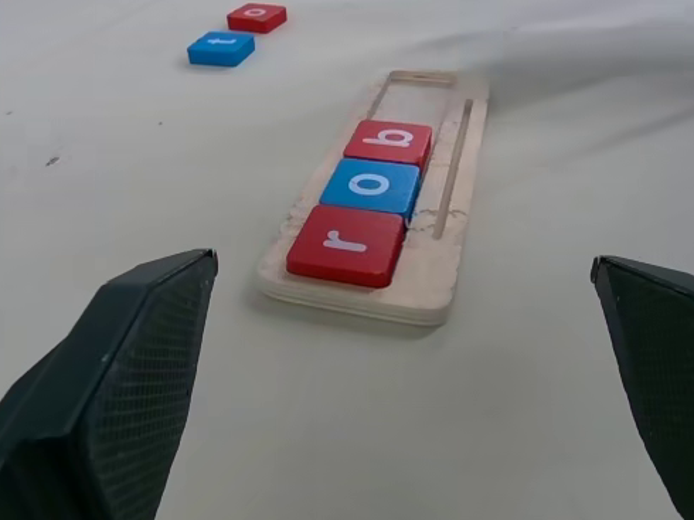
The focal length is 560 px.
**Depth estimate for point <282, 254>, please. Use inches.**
7.2 inches

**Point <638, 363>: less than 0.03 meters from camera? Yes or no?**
No

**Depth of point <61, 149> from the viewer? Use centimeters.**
25.4 centimeters

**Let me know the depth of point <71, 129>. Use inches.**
10.6 inches

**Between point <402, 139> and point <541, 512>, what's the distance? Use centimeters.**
14.9 centimeters

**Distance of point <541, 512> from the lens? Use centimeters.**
11.6 centimeters

